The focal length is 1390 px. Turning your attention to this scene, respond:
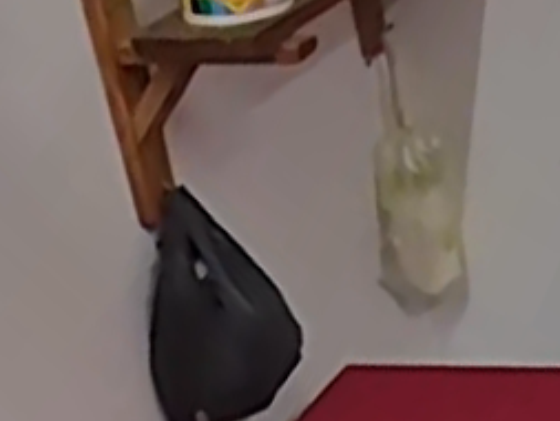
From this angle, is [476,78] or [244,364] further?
[476,78]

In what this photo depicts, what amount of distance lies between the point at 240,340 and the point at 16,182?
11.54 inches

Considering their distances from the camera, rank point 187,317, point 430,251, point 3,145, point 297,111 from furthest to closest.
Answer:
point 430,251
point 297,111
point 187,317
point 3,145

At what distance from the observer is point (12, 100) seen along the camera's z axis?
1240 mm

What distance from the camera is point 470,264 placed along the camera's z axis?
6.207 ft

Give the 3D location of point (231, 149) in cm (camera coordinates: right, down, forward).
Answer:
(-5.7, -7.2, 164.8)

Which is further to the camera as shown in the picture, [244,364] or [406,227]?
[406,227]

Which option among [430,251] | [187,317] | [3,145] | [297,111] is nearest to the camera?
[3,145]

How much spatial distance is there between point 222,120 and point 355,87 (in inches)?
7.04

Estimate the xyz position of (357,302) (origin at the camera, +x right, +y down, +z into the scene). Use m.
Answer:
(0.104, 0.124, 1.870)

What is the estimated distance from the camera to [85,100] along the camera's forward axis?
1.317 m

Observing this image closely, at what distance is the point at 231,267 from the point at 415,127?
1.513 feet

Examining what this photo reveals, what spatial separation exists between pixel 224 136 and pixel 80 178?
357 millimetres

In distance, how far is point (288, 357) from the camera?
1.427 m

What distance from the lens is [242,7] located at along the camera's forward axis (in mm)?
1253

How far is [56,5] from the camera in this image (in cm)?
126.9

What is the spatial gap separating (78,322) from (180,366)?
0.140 metres

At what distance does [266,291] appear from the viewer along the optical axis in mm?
1412

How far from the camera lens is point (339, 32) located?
1.714 m

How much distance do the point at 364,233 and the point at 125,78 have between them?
58.4cm

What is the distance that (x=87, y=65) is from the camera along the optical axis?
1.307 meters

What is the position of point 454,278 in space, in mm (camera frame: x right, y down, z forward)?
(241, 93, 1906)
